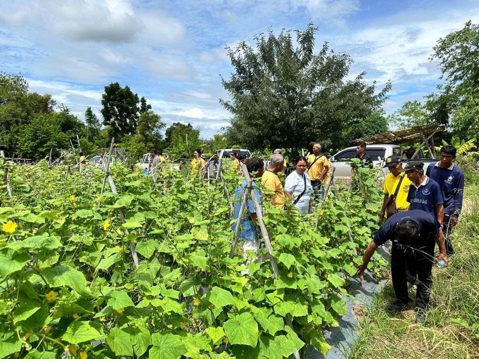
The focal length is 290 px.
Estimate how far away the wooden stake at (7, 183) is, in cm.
324.6
